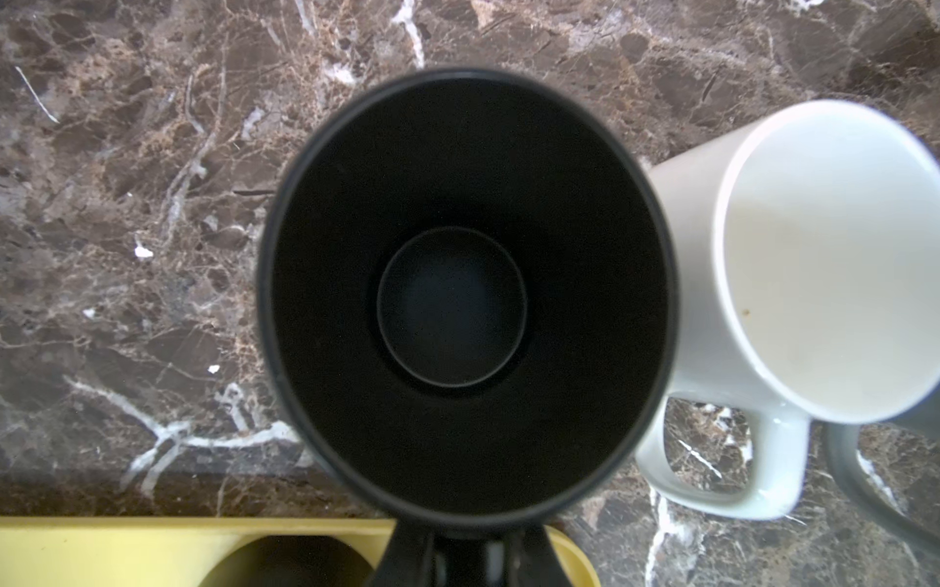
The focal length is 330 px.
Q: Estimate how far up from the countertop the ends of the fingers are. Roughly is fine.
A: approximately 6 centimeters
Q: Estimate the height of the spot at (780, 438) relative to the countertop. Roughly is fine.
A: approximately 8 centimeters
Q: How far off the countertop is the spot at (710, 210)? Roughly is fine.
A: approximately 9 centimeters
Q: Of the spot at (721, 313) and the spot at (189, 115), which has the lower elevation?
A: the spot at (189, 115)
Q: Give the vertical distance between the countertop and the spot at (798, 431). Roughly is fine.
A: approximately 8 centimeters
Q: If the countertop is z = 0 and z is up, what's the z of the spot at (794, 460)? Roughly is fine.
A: approximately 7 centimeters
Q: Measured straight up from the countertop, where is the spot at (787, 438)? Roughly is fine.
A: approximately 8 centimeters
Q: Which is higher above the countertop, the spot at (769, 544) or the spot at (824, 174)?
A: the spot at (824, 174)
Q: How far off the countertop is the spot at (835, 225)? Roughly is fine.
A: approximately 7 centimeters
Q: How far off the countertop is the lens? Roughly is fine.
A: approximately 16 centimeters
